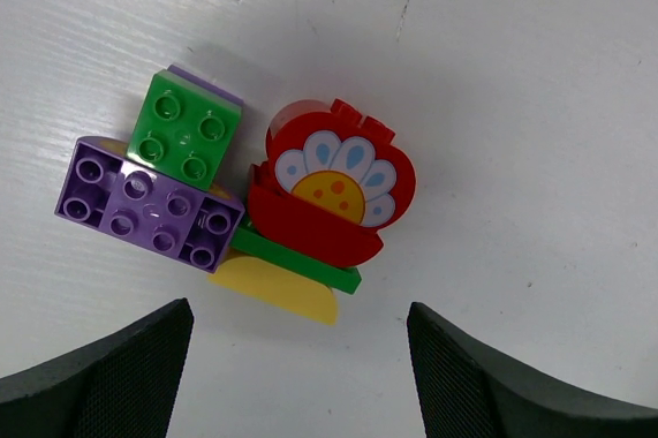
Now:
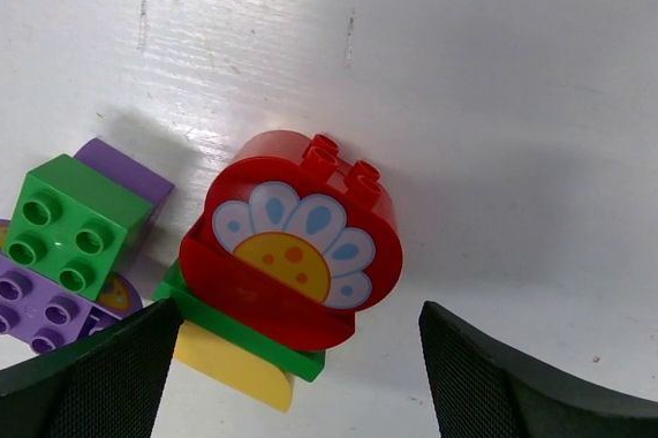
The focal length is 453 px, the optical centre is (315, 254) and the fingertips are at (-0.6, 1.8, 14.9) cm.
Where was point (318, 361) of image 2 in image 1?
[357, 274]
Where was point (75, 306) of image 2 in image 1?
[193, 196]
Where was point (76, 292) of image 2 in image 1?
[193, 184]
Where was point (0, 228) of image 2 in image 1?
[113, 142]
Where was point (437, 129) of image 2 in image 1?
[448, 93]
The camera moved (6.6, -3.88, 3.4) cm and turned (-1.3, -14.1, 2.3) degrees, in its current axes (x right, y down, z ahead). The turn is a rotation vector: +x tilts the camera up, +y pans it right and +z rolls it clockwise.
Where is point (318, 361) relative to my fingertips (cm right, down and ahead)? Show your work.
Same point in image 1: (357, 274)
Lens distortion: small
Corrected for the turn = (357, 274) rotated by (1.3, 14.1, -2.3) degrees = (475, 260)
Disparity in x = 475 - 318 = 157 px
Pixels from centre = 475 - 315 = 160 px
Depth = (focal length * move right - pixels from centre * move ahead) / disparity = (453 * 6.6 - 160 * 3.4) / 157 = (2989.8 - 544) / 157 = 2445.8 / 157 = 15.6 cm
Right of the camera = (x - centre x) * depth / focal length = (318 - 315) * 15.6 / 453 = 0.1 cm
Down from the camera = (y - centre y) * depth / focal length = (361 - 254) * 15.6 / 453 = 3.7 cm
From the fingertips = (right, down, depth) - fingertips = (0.1, 3.7, 15.6) - (-0.6, 1.8, 14.9) = (0.7, 1.9, 0.7) cm
Between the fingers? maybe
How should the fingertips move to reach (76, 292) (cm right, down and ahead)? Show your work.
Same point in image 1: (193, 184)
Lens distortion: small
Corrected for the turn = (193, 184) rotated by (1.3, 14.1, -2.3) degrees = (304, 179)
Disparity in x = 304 - 76 = 228 px
Pixels from centre = 304 - 315 = -11 px
Depth = (focal length * move right - pixels from centre * move ahead) / disparity = (453 * 6.6 - (-11) * 3.4) / 228 = (2989.8 - (-37.4)) / 228 = 3027.2 / 228 = 13.3 cm
Right of the camera = (x - centre x) * depth / focal length = (76 - 315) * 13.3 / 453 = -7.0 cm
Down from the camera = (y - centre y) * depth / focal length = (292 - 254) * 13.3 / 453 = 1.1 cm
From the fingertips = (right, down, depth) - fingertips = (-7.0, 1.1, 13.3) - (-0.6, 1.8, 14.9) = (-6.4, -0.7, -1.6) cm
Between the fingers? no
